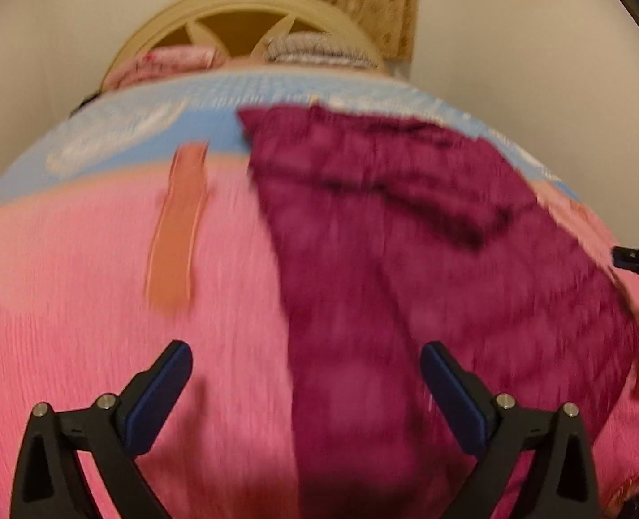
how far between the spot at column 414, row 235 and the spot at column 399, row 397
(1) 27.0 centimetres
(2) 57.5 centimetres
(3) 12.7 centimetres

3

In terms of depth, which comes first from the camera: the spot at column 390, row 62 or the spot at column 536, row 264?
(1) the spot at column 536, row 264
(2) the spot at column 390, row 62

1

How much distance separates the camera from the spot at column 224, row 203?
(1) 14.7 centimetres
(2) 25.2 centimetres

2

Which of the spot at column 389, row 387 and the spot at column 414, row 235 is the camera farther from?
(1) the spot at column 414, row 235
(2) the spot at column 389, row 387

1

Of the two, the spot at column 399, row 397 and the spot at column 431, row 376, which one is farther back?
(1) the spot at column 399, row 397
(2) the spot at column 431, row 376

1

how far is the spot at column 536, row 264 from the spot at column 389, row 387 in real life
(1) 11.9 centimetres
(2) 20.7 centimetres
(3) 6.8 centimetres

2

